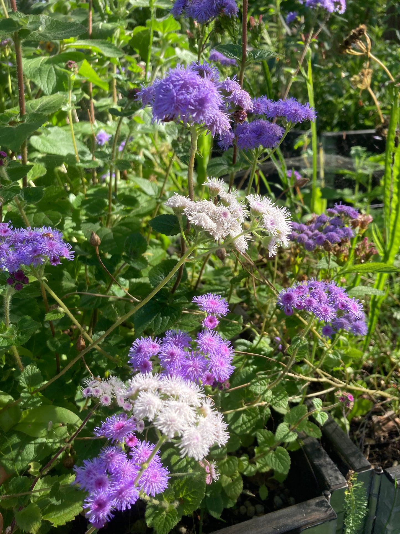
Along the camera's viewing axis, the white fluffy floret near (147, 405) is 0.208 m out.
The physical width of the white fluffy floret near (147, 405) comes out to 0.011 m.
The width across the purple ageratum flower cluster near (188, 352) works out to 0.039 m.
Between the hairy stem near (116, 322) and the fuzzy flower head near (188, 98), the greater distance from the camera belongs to the hairy stem.
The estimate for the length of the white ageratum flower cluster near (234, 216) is 0.051 m.
